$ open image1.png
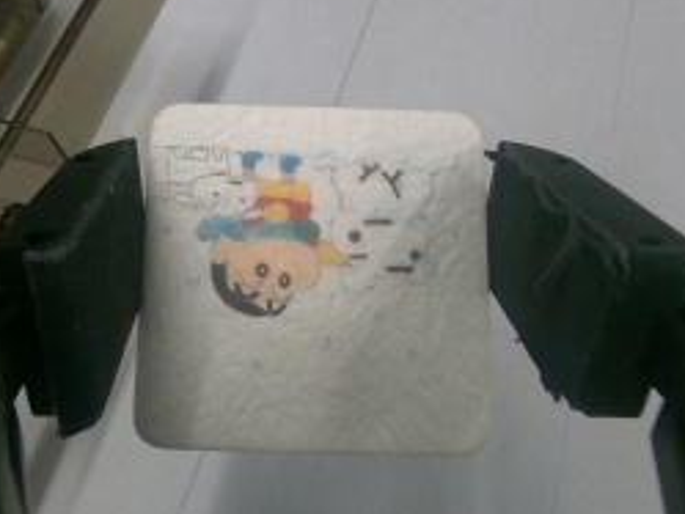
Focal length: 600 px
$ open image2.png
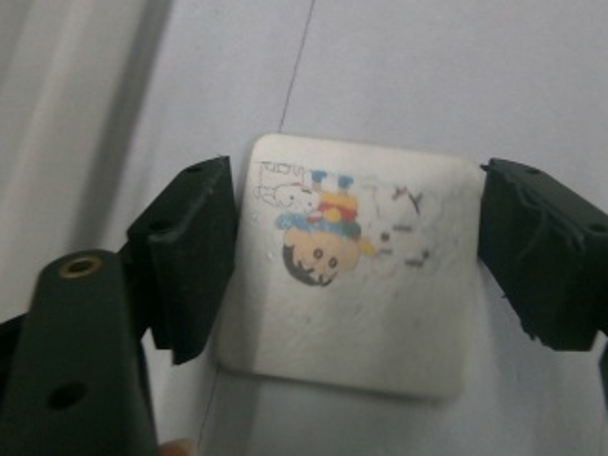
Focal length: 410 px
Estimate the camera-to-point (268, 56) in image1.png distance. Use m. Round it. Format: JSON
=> {"answer_m": 0.21}
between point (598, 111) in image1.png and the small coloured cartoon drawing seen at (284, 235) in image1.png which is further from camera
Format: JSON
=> {"answer": "point (598, 111) in image1.png"}
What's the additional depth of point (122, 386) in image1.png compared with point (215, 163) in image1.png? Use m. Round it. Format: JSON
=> {"answer_m": 0.08}
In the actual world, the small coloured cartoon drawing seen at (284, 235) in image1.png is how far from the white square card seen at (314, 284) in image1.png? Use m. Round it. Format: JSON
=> {"answer_m": 0.01}
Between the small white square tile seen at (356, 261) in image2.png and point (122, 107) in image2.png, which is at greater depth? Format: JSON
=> {"answer": "point (122, 107) in image2.png"}
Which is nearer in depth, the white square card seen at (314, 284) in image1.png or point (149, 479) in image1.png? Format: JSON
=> {"answer": "white square card seen at (314, 284) in image1.png"}
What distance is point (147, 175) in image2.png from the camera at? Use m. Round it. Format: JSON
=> {"answer_m": 0.11}
